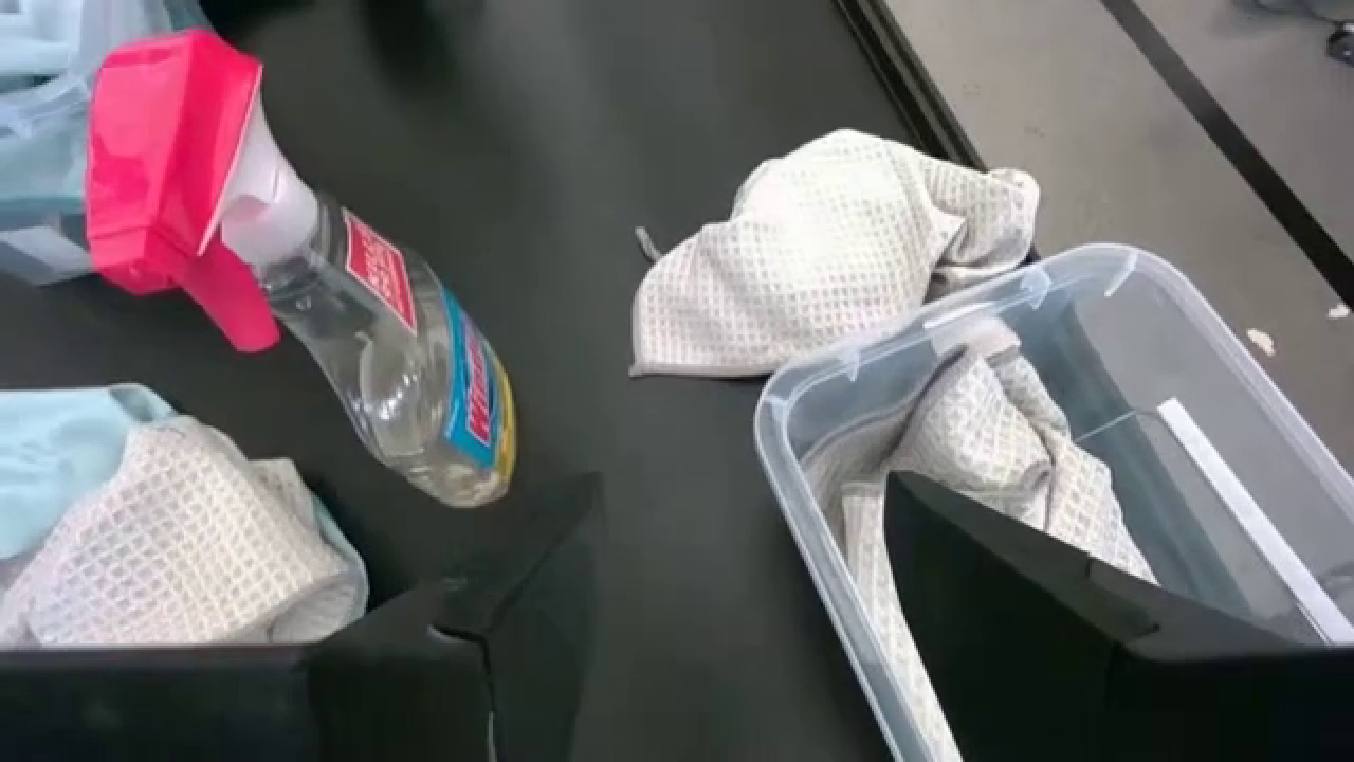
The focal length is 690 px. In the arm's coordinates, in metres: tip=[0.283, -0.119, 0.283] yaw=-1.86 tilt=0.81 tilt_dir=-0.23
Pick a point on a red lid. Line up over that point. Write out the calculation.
Red lid: pixel (176, 83)
Where the gripper would land: (728, 650)
Gap right in the picture ≈ -0.143 m
Gap up in the picture ≈ 0.117 m
Picture right, in the arm's axes = (cos(yaw), sin(yaw)) = (cos(-1.86), sin(-1.86)) = (-0.285, -0.958)
Picture up, in the arm's axes = (-sin(yaw), cos(yaw)) = (0.958, -0.285)
Move = gap right × picture right + gap up × picture up = -0.143 × (-0.285, -0.958) + 0.117 × (0.958, -0.285) = (0.153, 0.104) m
Target = tip + move = (0.283, -0.119) + (0.153, 0.104) = (0.436, -0.015) m
Length of the move = √(0.153² + 0.104²) = 0.185 m
Lined up before the move (within 0.02 m)? 0.185 ≥ 0.02, so no
